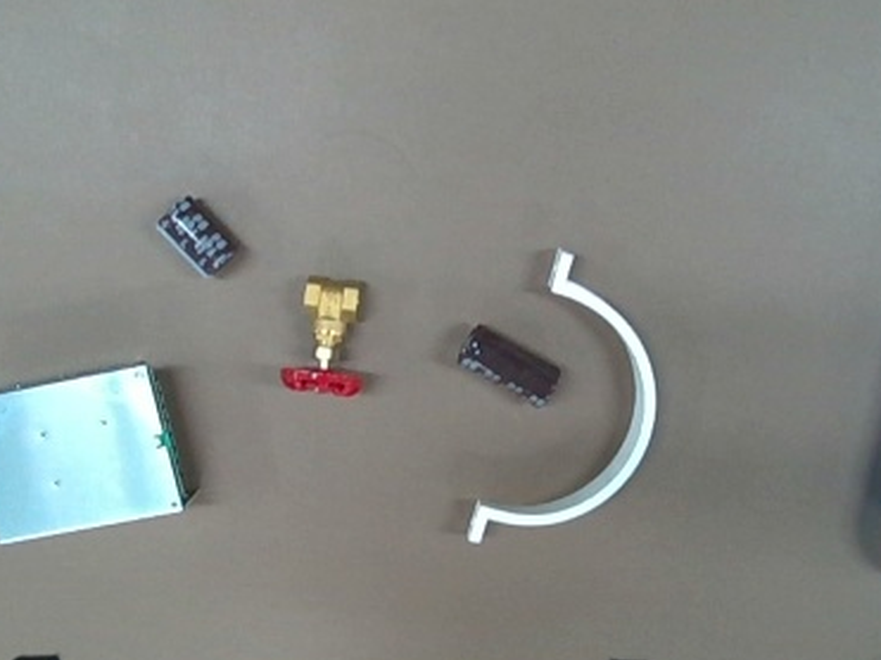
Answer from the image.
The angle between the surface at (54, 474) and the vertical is 89 degrees.
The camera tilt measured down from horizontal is 81 degrees.
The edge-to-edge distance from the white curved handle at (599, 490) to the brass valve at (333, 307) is 112 millimetres.
